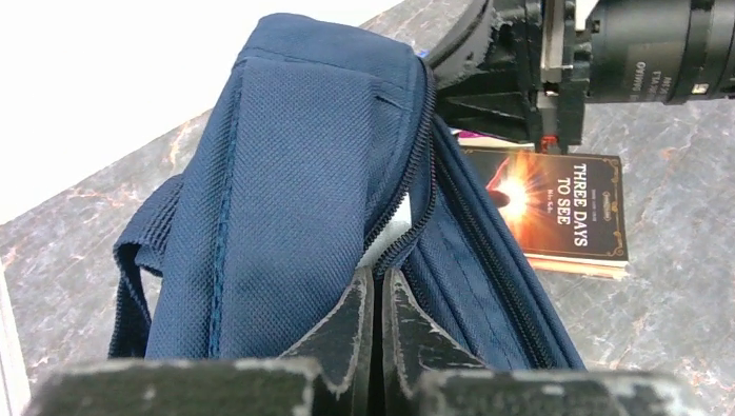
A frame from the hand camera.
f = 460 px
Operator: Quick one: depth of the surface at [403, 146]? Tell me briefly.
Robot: Roughly 6.2 in.
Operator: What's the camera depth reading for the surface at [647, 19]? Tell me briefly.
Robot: It's about 6.2 in away.
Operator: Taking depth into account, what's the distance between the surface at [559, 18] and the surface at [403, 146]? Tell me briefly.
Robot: Looks like 2.6 in.
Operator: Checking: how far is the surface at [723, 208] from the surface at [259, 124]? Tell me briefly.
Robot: Just about 23.3 in.
